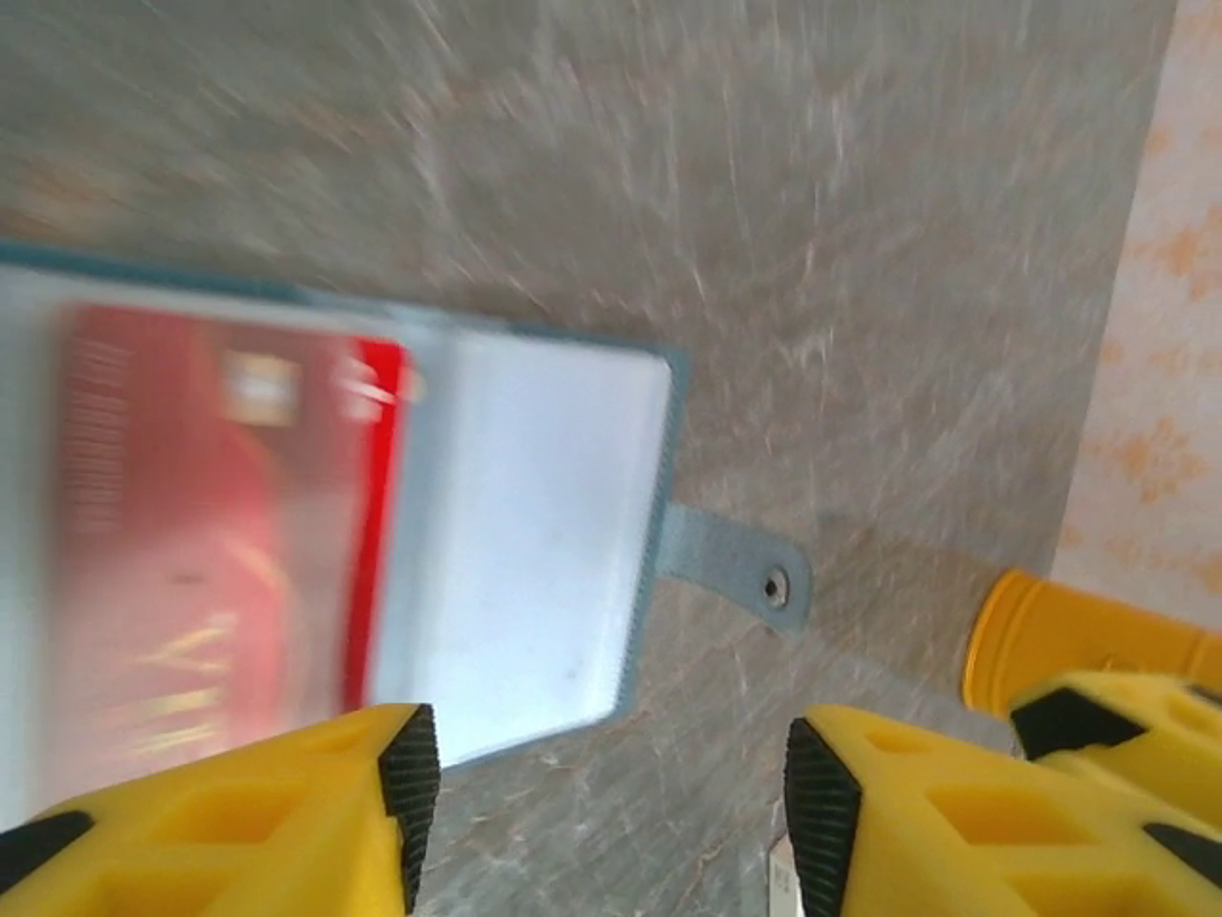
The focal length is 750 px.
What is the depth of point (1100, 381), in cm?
53.7
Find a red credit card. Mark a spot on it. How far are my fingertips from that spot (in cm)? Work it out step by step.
Where the fingertips would meet: at (611, 738), depth ≈ 9.4 cm
Red credit card: at (226, 447), depth ≈ 12.0 cm
Ahead = object depth - fingertip depth = 12.0 - 9.4 = 2.6 cm
Right of the fingertips ≈ -6.1 cm
Down from the fingertips ≈ -3.7 cm
Distance = √(ahead² + right² + down²) = √(2.6² + (-6.1)² + (-3.7)²) = 7.6 cm
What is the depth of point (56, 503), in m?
0.11
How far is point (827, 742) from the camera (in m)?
0.08
